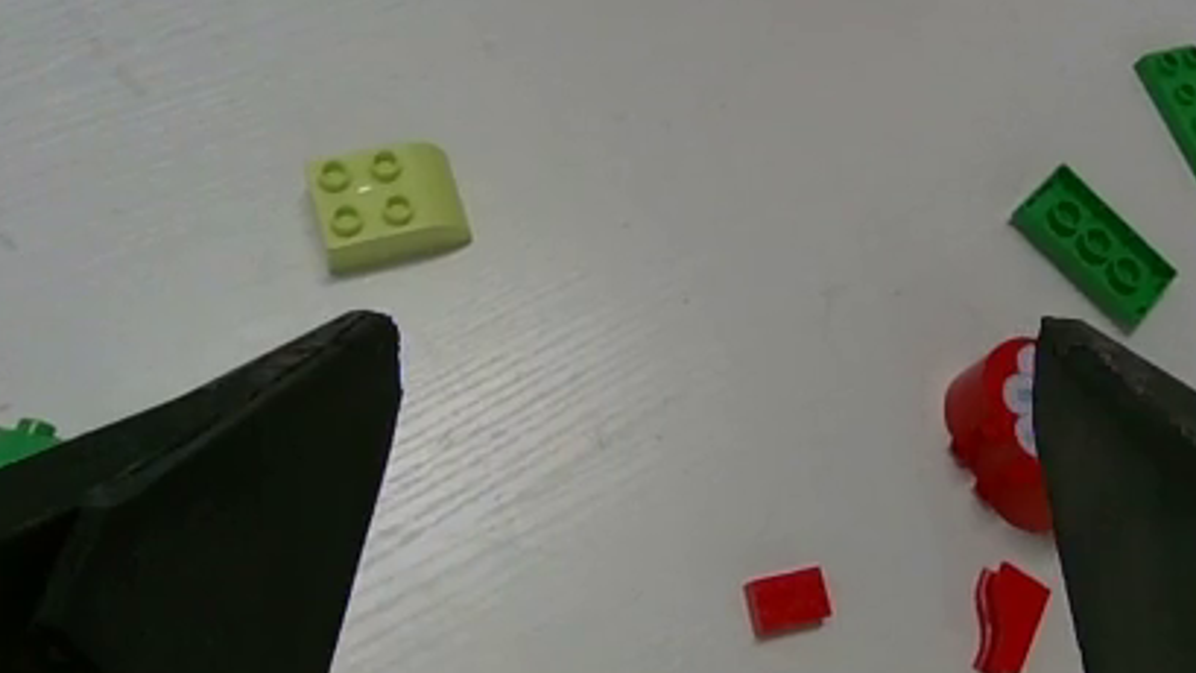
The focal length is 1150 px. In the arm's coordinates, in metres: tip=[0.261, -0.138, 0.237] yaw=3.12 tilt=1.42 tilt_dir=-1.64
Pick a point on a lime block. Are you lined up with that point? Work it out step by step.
Lime block: pixel (387, 206)
Spot straight below the gripper: (508, 636)
Offset right in the image ≈ -0.055 m
Offset up in the image ≈ 0.124 m
Image right, in the arm's axes = (cos(yaw), sin(yaw)) = (cos(3.12), sin(3.12)) = (-1.000, 0.022)
Image up, in the arm's axes = (-sin(yaw), cos(yaw)) = (-0.022, -1.000)
Move = offset right × image right + offset up × image up = -0.055 × (-1.000, 0.022) + 0.124 × (-0.022, -1.000) = (0.052, -0.125) m
Target = tip + move = (0.261, -0.138) + (0.052, -0.125) = (0.313, -0.263) m
Length of the move = √(0.052² + (-0.125)²) = 0.135 m
Lined up (within 0.02 m)? 0.135 ≥ 0.02, so no
